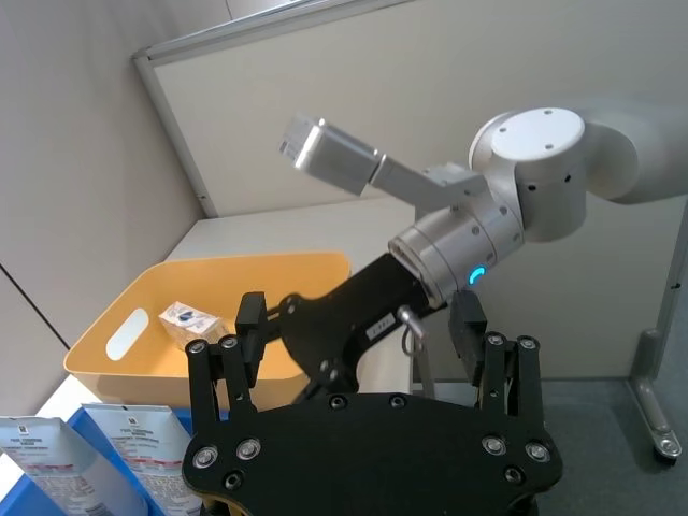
Comparing the small white box at (189, 321) with the spot at pixel (233, 180), the nearer to the camera is the small white box at (189, 321).
Of the two, the spot at pixel (357, 210) and the spot at pixel (558, 135), the one nearest the camera is the spot at pixel (558, 135).
The photo places the spot at pixel (323, 82) at a depth of 0.72 meters.
From the lens, the spot at pixel (360, 486) is about 0.10 meters away.
Measured point to point, the small white box at (189, 321) and the spot at pixel (605, 271) are 0.79 meters apart.
The distance from the camera to the spot at pixel (305, 213) is 0.86 meters.
Judging by eye, the spot at pixel (605, 271) is 0.85 meters from the camera.
